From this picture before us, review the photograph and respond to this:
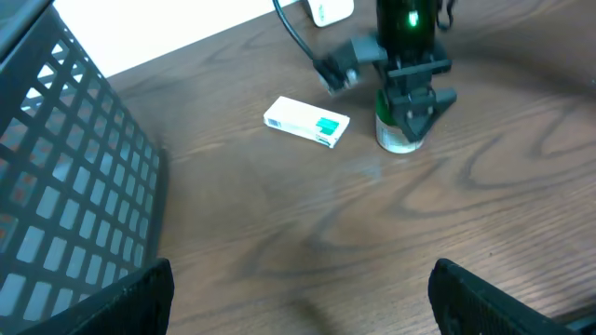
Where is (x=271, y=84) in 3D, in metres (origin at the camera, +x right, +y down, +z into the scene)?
(-0.053, -0.153, 0.552)

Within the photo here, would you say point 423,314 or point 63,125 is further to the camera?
point 423,314

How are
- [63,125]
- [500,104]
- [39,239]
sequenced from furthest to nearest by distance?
[500,104]
[63,125]
[39,239]

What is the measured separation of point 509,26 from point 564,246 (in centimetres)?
38.9

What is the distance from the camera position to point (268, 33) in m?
0.65

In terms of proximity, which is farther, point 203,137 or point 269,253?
point 203,137

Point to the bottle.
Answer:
(399,139)

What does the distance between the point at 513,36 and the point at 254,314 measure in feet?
1.91

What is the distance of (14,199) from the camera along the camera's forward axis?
221mm

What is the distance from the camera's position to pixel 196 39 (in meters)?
0.69

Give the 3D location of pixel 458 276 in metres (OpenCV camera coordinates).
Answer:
(0.042, 0.029, 0.079)

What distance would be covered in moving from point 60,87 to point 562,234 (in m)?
0.53

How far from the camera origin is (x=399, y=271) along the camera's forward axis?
13.34 inches

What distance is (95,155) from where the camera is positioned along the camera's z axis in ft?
1.02

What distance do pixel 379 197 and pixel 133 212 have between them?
30.3 cm

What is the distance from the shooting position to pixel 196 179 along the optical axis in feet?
1.53

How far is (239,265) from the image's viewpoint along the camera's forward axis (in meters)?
0.38

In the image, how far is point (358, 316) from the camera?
323 mm
